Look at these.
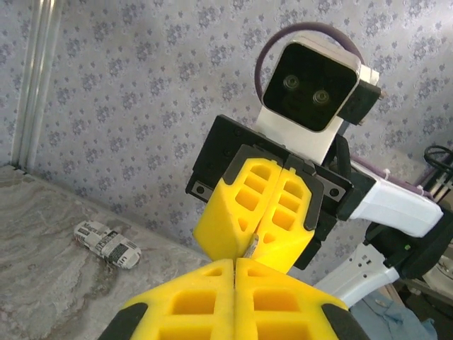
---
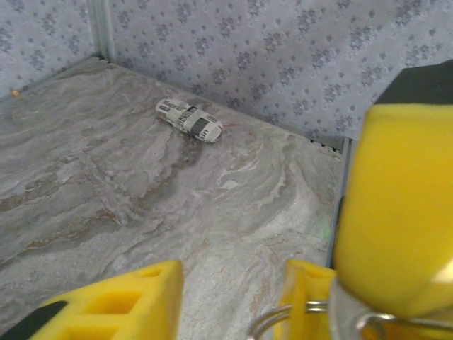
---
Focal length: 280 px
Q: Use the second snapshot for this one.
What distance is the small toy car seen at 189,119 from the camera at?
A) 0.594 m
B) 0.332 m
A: A) 0.594 m
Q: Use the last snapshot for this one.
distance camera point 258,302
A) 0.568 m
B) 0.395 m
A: B) 0.395 m
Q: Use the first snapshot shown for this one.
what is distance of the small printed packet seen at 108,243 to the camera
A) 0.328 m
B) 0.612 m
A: B) 0.612 m
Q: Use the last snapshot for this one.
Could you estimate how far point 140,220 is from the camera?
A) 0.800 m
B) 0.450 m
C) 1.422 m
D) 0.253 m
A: B) 0.450 m
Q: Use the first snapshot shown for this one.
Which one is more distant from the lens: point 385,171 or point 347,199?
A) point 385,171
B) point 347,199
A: A) point 385,171
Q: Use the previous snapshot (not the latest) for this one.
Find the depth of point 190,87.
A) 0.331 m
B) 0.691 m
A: B) 0.691 m
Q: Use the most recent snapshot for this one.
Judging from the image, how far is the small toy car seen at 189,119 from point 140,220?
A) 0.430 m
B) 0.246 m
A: B) 0.246 m
